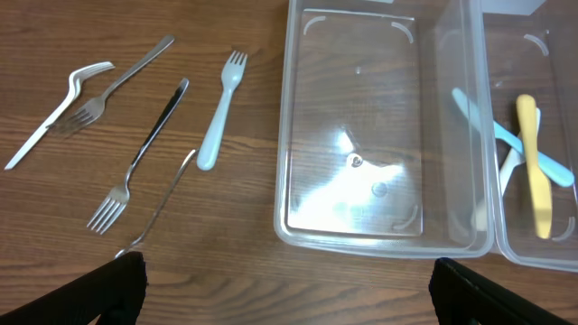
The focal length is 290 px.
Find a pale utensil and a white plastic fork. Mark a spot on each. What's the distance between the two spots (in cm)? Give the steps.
Pale utensil: pixel (540, 190), depth ≈ 34.4 cm
White plastic fork: pixel (231, 76), depth ≈ 36.6 cm
Offset across the image ≈ 39.6 cm
Depth offset = 36.6 - 34.4 = 2.2 cm
Distance = sqrt(offset across the image^2 + depth offset^2) = sqrt(39.6^2 + 2.2^2) = 39.7 cm
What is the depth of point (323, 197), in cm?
34.3
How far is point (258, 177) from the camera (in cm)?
34.5
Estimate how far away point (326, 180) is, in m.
0.348
